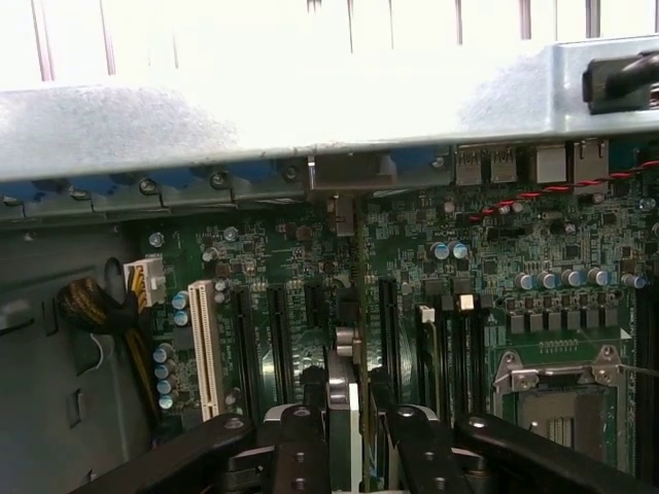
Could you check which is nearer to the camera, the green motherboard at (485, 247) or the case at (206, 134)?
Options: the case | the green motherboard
the case
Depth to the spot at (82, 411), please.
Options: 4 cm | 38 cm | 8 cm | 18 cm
18 cm
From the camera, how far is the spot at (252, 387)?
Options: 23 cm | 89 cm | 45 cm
23 cm
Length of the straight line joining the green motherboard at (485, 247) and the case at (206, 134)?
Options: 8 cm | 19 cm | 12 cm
19 cm
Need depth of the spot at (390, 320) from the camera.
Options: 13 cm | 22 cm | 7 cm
22 cm
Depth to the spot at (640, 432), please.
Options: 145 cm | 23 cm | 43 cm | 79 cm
23 cm
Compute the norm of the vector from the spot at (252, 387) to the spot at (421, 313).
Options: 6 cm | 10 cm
10 cm
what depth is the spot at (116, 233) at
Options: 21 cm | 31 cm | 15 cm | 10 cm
21 cm
